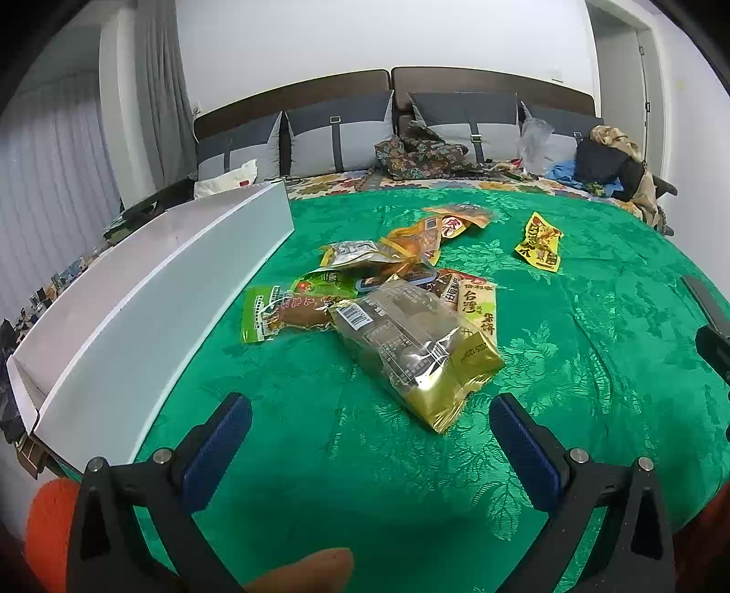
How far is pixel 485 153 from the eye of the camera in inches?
44.52

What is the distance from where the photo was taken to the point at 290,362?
0.244 meters

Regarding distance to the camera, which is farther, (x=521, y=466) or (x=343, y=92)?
(x=343, y=92)

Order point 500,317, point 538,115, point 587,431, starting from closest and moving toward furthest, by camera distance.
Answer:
point 587,431 < point 500,317 < point 538,115

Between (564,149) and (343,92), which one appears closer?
(564,149)

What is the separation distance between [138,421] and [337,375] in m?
0.197

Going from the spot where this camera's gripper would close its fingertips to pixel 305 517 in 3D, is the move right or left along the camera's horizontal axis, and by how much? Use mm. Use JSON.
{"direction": "left", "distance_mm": 39}

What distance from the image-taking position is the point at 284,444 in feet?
0.596

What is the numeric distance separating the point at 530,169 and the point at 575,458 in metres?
1.441

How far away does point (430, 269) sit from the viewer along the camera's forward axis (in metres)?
0.281

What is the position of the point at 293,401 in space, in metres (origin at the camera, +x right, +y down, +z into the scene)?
(-0.060, 0.070, 0.211)

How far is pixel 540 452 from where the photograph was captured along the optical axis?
0.217 feet

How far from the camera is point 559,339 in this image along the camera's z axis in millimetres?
222

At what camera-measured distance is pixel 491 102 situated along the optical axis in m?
1.041

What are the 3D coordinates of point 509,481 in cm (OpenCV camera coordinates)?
(9.0, 10.8, 13.9)

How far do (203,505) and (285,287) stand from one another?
0.811ft

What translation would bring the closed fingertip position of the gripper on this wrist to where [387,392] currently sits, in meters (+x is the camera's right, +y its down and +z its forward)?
(0.015, 0.026, 0.079)

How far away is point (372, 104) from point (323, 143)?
33.0cm

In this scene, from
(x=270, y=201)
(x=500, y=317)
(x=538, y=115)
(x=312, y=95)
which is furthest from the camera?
(x=312, y=95)

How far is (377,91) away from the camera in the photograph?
116.5 centimetres

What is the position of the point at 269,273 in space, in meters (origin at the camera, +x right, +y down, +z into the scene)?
(-0.140, -0.055, 0.380)

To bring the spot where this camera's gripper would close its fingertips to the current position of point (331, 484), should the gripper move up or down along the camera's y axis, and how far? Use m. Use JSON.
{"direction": "down", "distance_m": 0.076}

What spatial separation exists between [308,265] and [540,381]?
31.7 cm

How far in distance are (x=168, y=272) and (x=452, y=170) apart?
41.84 inches

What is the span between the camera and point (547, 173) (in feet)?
3.508

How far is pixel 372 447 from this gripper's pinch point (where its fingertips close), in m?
0.072

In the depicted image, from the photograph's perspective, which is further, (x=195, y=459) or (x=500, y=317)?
(x=500, y=317)
